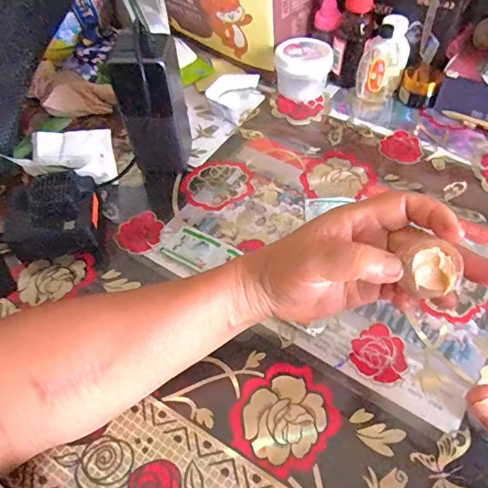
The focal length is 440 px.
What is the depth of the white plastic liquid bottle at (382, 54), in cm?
51.6
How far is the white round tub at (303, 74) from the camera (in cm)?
53.9
